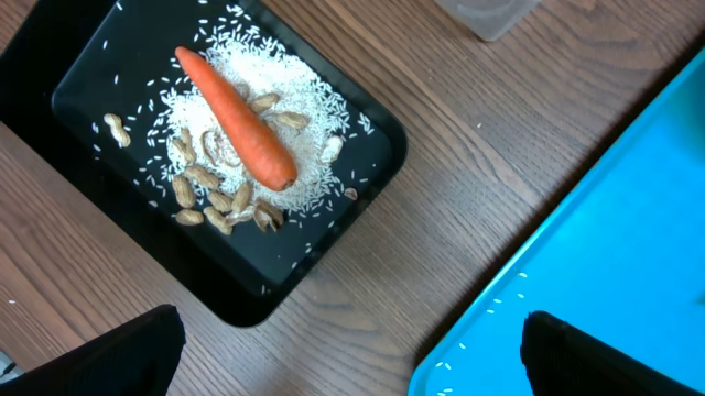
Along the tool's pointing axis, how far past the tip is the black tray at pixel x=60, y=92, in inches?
8.9 inches.

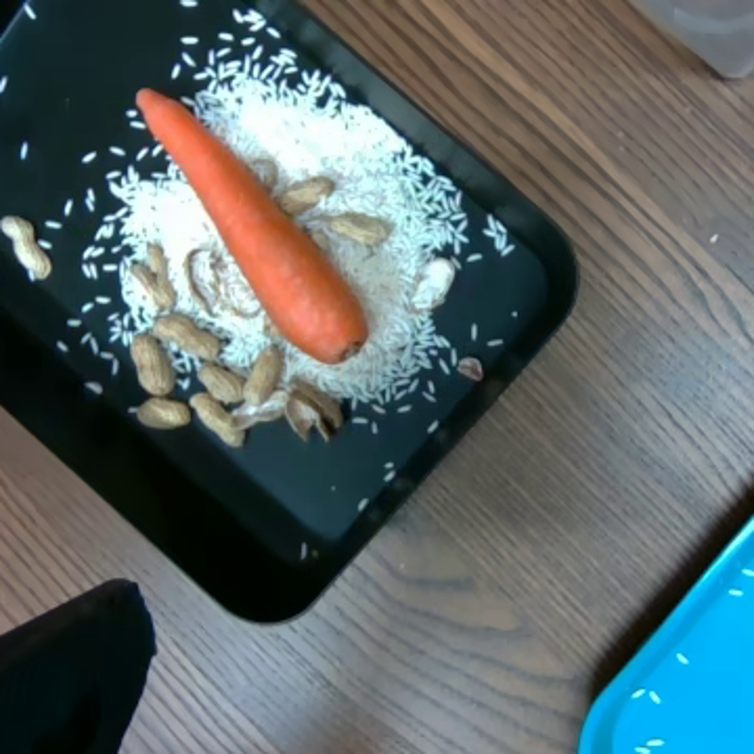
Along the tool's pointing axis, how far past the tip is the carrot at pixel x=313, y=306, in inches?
6.0 inches.

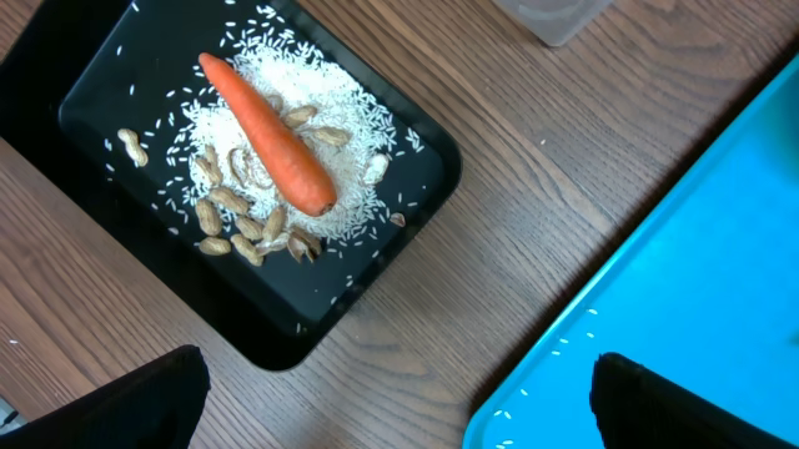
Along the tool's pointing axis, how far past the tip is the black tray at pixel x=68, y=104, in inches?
8.9 inches.

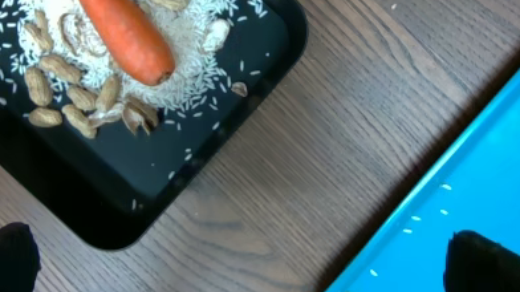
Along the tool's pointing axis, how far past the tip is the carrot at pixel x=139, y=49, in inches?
6.0 inches.

